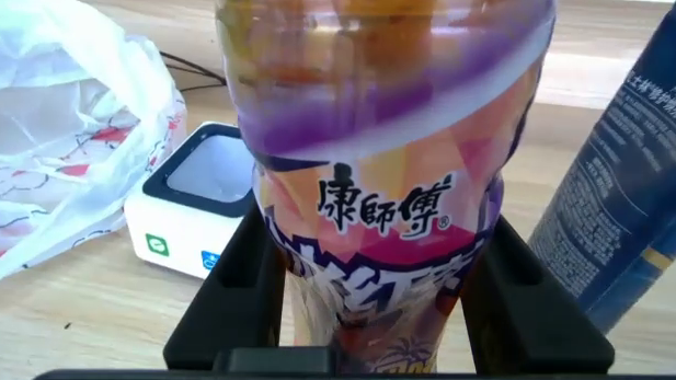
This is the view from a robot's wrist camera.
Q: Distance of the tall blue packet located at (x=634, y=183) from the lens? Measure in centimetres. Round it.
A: 16 cm.
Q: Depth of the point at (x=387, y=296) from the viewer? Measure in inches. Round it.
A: 3 in.
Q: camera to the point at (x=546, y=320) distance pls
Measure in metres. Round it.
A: 0.07 m.
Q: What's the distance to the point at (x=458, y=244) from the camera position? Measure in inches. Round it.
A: 3 in.
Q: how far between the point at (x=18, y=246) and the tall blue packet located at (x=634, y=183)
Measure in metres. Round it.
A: 0.38 m.
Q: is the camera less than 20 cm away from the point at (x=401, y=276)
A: Yes.
